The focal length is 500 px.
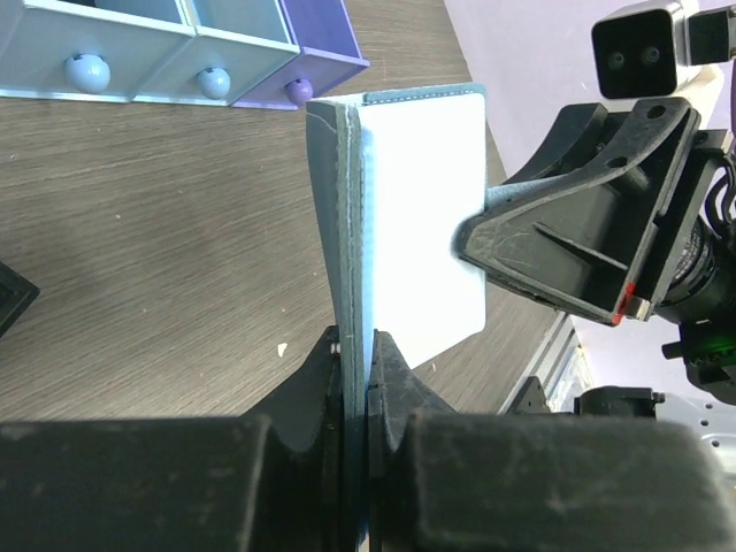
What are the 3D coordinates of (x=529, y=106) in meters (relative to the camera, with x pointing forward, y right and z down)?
(0.703, 0.229, -0.240)

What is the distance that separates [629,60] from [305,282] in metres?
0.24

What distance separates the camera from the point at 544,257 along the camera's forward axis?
203mm

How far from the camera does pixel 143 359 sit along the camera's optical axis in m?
0.26

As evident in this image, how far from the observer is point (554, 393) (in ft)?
2.21

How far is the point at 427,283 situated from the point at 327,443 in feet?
0.33

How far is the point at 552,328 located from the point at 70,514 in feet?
2.50

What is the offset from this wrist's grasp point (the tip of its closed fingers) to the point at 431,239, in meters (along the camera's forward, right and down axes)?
(0.022, 0.026, -0.031)

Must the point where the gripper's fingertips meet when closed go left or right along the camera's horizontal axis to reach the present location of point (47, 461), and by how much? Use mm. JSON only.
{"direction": "left", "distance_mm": 16}

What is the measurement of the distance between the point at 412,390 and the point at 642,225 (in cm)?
16.3

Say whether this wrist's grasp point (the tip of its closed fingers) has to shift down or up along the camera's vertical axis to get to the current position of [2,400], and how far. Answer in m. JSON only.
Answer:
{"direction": "down", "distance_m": 0.035}

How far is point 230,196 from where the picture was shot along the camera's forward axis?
332mm

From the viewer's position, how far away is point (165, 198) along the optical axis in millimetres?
293

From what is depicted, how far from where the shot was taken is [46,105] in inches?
9.91

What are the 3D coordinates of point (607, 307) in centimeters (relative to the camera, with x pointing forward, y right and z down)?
(21.2, 10.2, 1.4)

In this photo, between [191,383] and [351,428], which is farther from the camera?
[191,383]

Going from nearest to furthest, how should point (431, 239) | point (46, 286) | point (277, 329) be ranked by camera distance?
1. point (431, 239)
2. point (46, 286)
3. point (277, 329)

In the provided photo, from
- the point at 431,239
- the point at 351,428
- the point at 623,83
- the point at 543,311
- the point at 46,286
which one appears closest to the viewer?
the point at 351,428

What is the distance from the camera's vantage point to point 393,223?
0.16 meters

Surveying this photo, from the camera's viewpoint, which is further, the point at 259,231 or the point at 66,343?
the point at 259,231

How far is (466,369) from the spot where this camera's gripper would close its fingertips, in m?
0.39

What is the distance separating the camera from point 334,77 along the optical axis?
36.1 cm

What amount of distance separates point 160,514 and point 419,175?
140mm

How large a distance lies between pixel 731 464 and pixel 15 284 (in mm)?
521

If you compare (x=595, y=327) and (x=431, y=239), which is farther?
(x=595, y=327)

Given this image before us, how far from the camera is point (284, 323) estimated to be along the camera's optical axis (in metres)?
0.34

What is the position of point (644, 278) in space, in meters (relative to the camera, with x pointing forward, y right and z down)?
(0.219, 0.122, 0.001)
